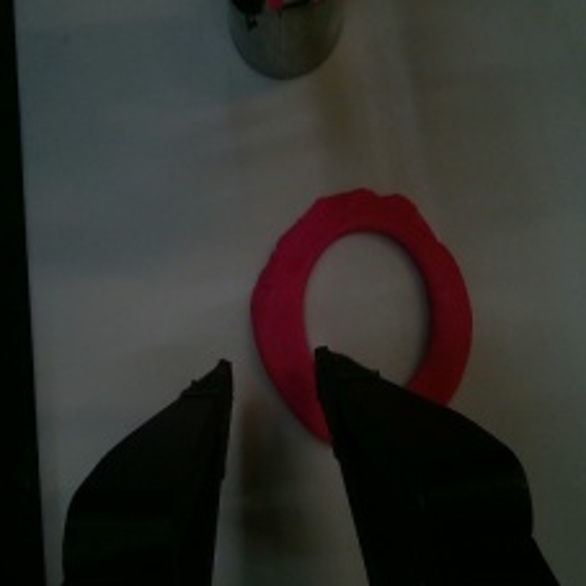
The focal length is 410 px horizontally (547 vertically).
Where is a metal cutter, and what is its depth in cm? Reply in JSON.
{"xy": [293, 16], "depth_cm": 17.5}
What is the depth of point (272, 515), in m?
0.17
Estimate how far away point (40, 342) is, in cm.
18.6
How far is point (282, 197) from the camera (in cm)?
19.2
